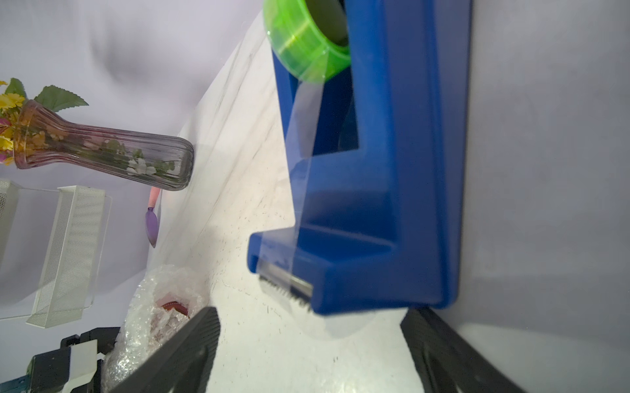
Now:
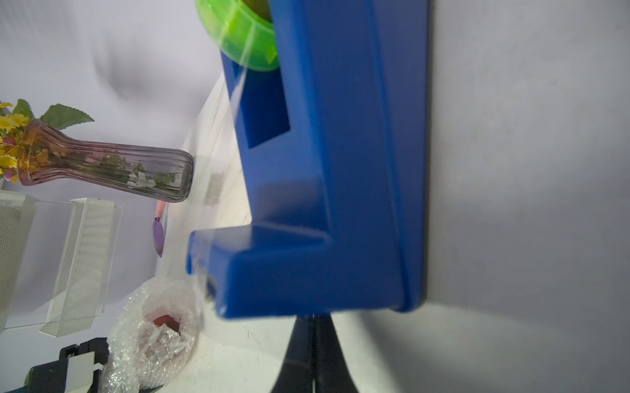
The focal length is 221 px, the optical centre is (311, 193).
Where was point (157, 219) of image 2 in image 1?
[151, 209]
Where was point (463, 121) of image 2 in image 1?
[495, 110]
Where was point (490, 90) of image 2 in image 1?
[520, 84]
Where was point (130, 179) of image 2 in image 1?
[129, 165]
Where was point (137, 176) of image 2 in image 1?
[137, 163]
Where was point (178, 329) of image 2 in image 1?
[187, 313]
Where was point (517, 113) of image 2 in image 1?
[545, 104]
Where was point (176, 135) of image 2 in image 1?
[171, 121]
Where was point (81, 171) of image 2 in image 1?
[79, 155]
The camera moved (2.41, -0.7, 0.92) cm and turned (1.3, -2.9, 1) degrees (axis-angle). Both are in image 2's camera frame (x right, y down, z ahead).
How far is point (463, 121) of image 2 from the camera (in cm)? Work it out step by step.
Match in image 1: (495, 110)
Lens distortion: small
Corrected for the turn = (495, 110) rotated by (-1.3, 2.9, -1) degrees = (512, 109)
Disparity in x = 512 − 463 = 49 px
Pixels from centre = 512 − 311 = 201 px
Depth = (focal length × move right − pixels from centre × move ahead) / disparity = (221 × 2.41 − 201 × 0.92) / 49 = (532.61 − 184.92) / 49 = 347.69 / 49 = 7.1 cm
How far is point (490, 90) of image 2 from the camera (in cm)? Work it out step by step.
Match in image 1: (520, 84)
Lens distortion: small, but non-square pixels can throw off triangulation
Depth by eye ≈ 6.7 cm
